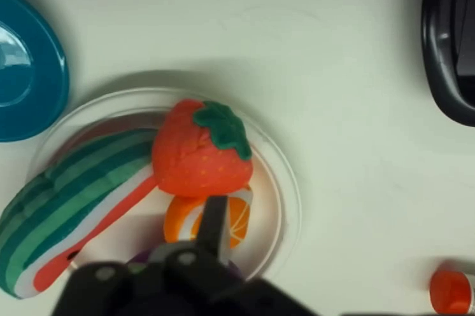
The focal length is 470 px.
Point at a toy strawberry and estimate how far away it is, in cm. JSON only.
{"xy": [202, 152], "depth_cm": 24.0}
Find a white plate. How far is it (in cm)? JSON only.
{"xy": [140, 105], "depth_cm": 28.1}
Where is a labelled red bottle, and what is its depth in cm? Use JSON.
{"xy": [465, 295], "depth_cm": 32.9}
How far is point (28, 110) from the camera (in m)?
0.284
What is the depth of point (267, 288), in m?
0.097
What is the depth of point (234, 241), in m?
0.295
